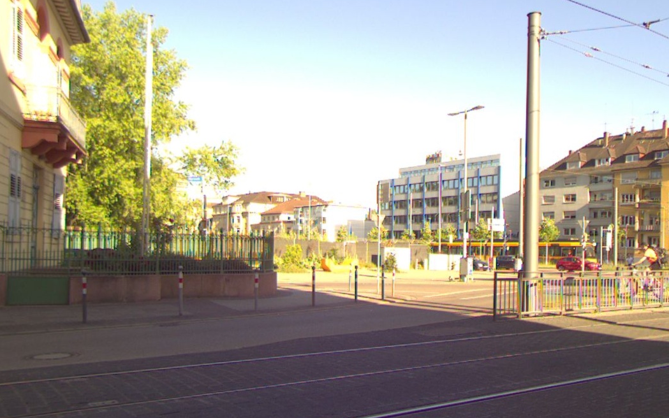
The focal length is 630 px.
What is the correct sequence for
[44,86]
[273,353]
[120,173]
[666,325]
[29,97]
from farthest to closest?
1. [120,173]
2. [29,97]
3. [44,86]
4. [666,325]
5. [273,353]

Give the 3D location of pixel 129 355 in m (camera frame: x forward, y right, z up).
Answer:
(7.80, -2.56, -1.76)

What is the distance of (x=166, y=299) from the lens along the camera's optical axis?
1538 cm

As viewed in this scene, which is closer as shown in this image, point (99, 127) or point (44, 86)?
point (44, 86)

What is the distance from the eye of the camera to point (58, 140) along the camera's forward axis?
707 inches

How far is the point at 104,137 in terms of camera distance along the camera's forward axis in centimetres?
5184

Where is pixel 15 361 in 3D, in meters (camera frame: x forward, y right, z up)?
(7.68, -3.91, -1.80)

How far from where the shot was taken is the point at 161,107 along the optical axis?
171 feet

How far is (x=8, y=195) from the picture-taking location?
15.8 m

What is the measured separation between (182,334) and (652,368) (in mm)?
6915

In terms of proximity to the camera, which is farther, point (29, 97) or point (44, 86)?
point (29, 97)

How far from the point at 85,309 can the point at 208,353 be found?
6382 mm

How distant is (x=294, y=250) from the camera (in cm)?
4470

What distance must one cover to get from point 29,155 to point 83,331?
893 cm

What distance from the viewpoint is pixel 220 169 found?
62636 mm

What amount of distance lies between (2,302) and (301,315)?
22.1 ft

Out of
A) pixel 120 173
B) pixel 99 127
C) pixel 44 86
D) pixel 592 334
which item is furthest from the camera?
pixel 120 173

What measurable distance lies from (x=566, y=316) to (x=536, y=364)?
18.8ft

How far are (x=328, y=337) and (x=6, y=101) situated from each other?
10992 millimetres

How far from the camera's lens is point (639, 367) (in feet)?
24.0

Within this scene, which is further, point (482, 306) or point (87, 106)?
point (87, 106)

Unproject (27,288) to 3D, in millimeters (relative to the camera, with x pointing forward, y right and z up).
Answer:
(14548, -7065, -1782)

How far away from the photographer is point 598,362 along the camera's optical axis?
25.2 feet
